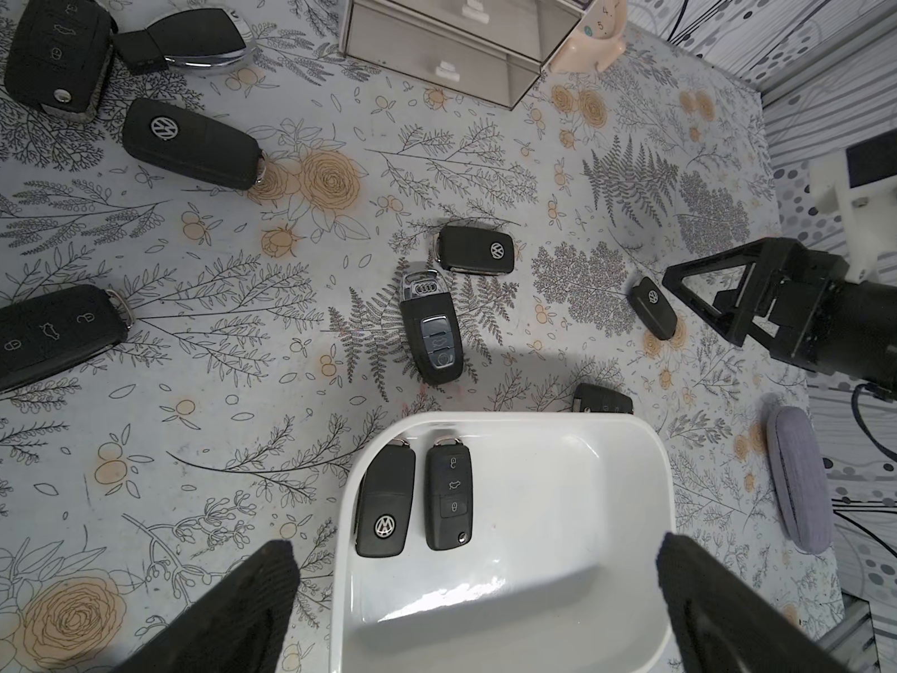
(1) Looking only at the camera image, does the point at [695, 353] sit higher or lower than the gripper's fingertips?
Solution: In the camera image, the point at [695, 353] appears higher than the gripper's fingertips.
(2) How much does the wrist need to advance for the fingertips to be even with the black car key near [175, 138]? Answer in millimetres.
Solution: About 178 millimetres along the axis.
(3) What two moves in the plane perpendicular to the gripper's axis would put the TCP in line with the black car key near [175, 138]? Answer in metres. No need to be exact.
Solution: Move 0.17 metres left and 0.09 metres up.
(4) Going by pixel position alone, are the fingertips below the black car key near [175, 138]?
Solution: Yes.
